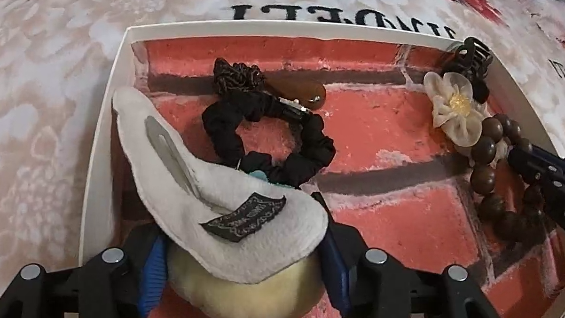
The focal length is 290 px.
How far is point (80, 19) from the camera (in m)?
0.23
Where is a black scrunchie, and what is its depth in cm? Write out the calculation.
Position in the image: (221, 119)
Edges: (203, 112), (330, 162)
Size in pixels = √((330 − 203)² + (162 − 112)²) = 136 px
Real size ≈ 7.1 cm
Distance from the camera = focal length × real size ÷ size in pixels = 290 × 7.1 ÷ 136 = 15.1 cm
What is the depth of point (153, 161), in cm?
11.7
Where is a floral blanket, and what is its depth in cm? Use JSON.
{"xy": [25, 36], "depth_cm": 21.5}
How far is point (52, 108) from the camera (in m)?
0.16
